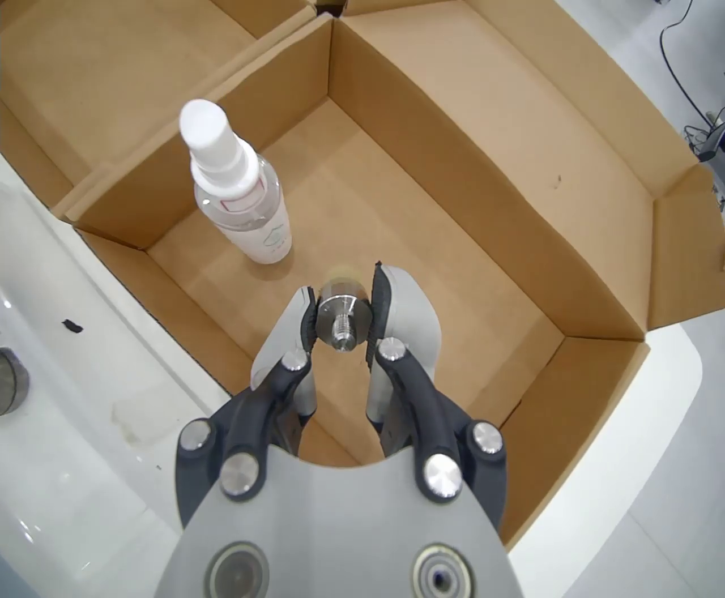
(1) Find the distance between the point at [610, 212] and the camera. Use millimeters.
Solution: 213 millimeters.
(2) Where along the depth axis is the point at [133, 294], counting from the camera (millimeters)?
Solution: Depth: 142 millimeters.
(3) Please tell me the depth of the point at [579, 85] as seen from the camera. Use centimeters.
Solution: I'd say 25.7 centimeters.
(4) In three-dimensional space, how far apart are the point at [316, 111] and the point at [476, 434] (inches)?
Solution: Roughly 10.2 inches in a straight line.
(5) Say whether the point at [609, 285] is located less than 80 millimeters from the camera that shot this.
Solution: no
